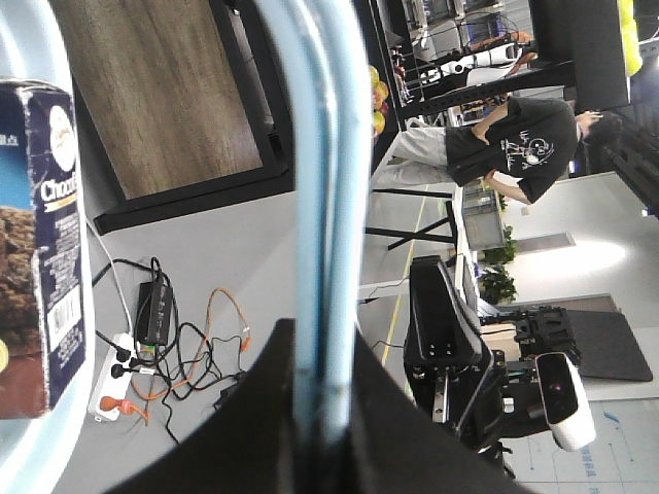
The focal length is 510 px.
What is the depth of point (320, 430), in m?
0.090
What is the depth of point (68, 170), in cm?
21.9
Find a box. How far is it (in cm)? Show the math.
Pixel: (42, 324)
Endpoints: (42, 83), (42, 413)
Span in pixels = 413 - 83 = 330 px
Real span ~ 13.4 cm
Distance = focal length * real span / span in pixels = 510 * 13.4 / 330 = 20.7 cm
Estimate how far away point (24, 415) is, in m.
0.214
